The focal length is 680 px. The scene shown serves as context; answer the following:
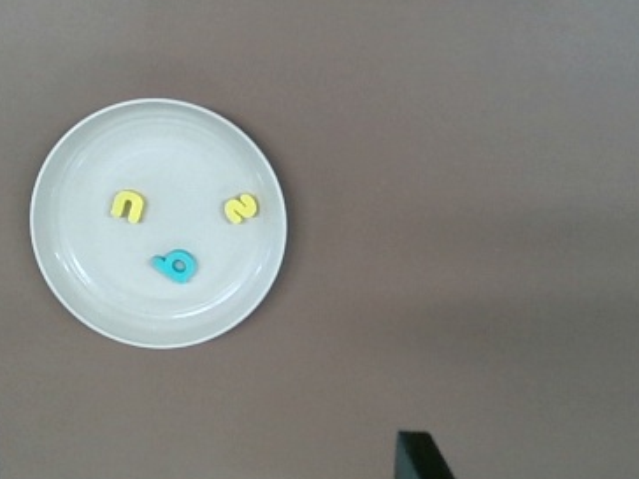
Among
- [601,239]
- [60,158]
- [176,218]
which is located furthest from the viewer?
[601,239]

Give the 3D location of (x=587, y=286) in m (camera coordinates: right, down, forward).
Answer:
(0.216, 0.038, 0.581)

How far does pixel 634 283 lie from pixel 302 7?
348 millimetres

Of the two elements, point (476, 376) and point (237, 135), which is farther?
point (476, 376)

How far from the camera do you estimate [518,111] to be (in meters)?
0.541

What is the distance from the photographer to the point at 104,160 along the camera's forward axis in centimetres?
51.7

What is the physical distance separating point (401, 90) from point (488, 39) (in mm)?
76

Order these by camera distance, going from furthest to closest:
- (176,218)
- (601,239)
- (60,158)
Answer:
(601,239) → (176,218) → (60,158)

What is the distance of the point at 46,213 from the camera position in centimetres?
51.4

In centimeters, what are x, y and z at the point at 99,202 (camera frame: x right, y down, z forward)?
(-17.6, -2.9, 52.6)

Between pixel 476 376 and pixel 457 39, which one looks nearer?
pixel 457 39

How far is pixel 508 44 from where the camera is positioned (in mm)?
527

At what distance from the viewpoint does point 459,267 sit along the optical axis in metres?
0.569

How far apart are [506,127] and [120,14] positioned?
31.2 cm

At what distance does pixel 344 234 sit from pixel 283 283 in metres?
0.064

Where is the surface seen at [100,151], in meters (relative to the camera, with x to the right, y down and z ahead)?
(-0.171, -0.068, 0.513)

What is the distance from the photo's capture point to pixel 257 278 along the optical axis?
0.543 metres

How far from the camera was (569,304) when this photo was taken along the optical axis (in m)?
0.583

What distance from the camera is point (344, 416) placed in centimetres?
59.4

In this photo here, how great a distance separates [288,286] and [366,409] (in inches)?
5.03

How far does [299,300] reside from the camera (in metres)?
0.566

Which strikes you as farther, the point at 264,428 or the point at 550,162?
the point at 264,428

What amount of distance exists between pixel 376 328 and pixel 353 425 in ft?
0.293
